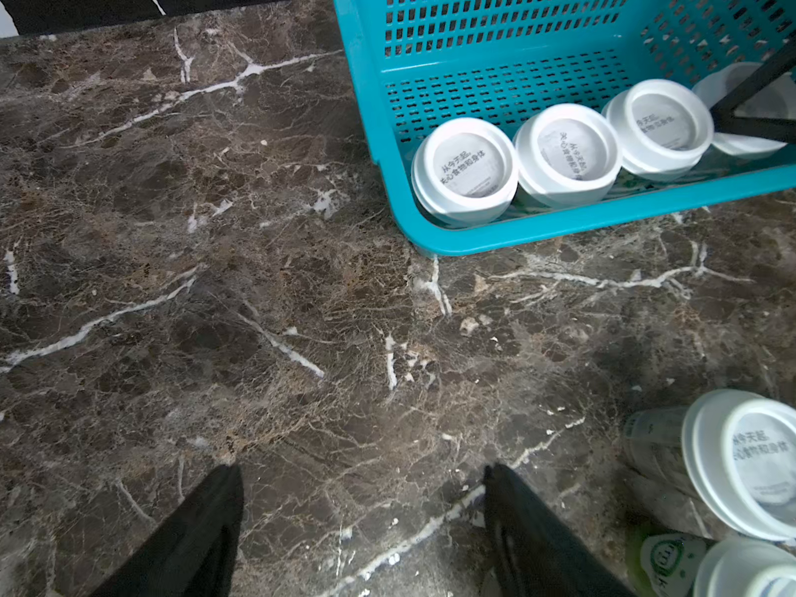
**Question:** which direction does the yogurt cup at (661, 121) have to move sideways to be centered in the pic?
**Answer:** left

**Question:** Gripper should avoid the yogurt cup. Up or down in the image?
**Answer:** down

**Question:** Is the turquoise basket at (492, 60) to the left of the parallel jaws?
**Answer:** no

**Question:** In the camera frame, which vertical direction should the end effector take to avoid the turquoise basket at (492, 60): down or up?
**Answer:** down

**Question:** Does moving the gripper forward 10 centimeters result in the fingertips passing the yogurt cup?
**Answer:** no

